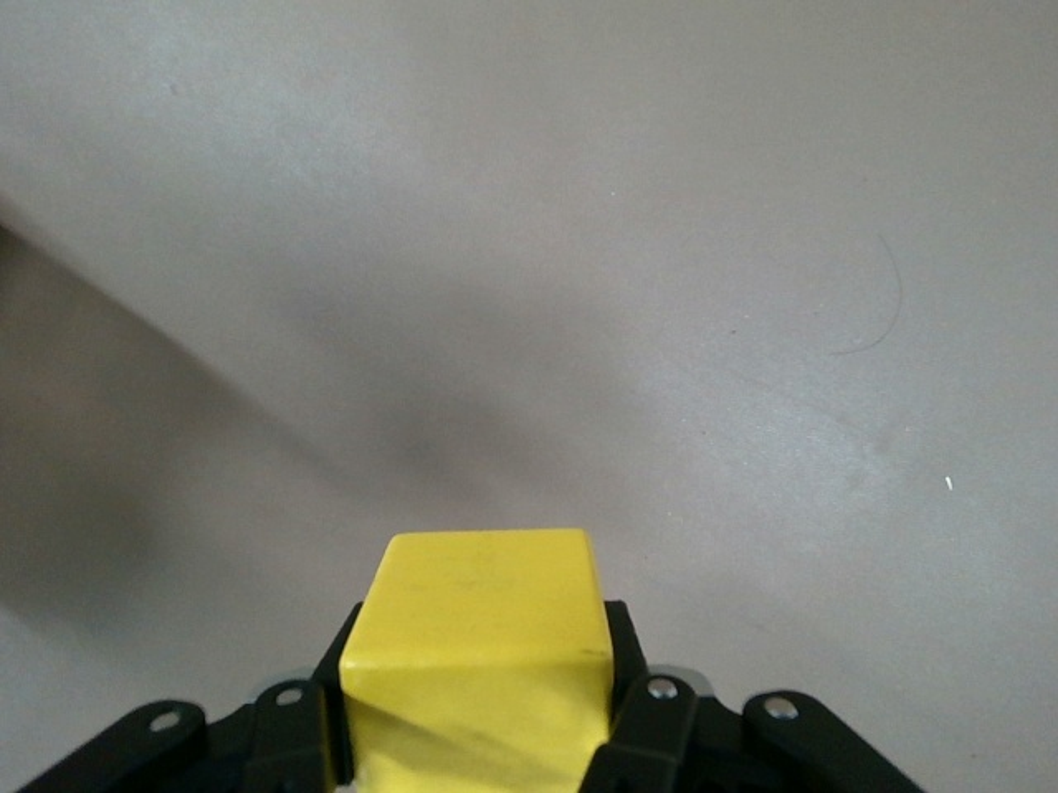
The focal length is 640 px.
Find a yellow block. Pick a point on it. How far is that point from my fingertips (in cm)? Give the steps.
Where the fingertips would meet: at (490, 631), depth ≈ 16.4 cm
Yellow block: at (480, 653), depth ≈ 11.2 cm
Ahead = object depth - fingertip depth = 11.2 - 16.4 = -5.2 cm
Right of the fingertips ≈ 0.2 cm
Down from the fingertips ≈ -1.5 cm
Total distance = √(ahead² + right² + down²) = √((-5.2)² + 0.2² + (-1.5)²) = 5.4 cm
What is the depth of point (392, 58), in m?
0.299
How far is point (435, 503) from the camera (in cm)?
31.1
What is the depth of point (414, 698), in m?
0.112
